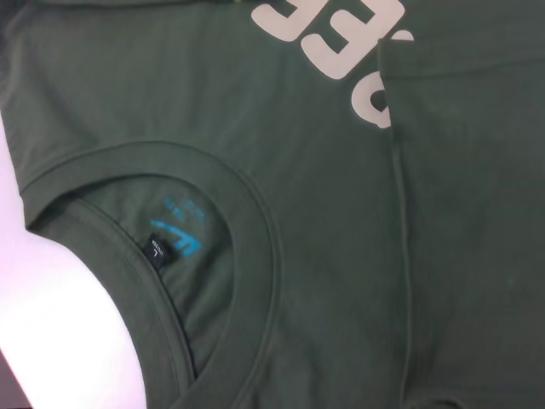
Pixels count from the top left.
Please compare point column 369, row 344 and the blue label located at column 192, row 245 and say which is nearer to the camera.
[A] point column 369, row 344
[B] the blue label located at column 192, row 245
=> [A] point column 369, row 344
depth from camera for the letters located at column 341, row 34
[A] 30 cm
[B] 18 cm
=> [A] 30 cm
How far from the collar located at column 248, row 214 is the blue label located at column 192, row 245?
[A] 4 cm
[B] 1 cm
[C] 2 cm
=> [A] 4 cm
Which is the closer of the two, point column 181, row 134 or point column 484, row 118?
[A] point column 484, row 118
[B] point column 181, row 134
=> [A] point column 484, row 118
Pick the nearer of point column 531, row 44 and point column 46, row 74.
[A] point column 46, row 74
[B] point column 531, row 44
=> [B] point column 531, row 44
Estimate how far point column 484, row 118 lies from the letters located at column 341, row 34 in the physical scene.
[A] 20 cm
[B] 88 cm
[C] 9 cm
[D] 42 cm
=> [C] 9 cm
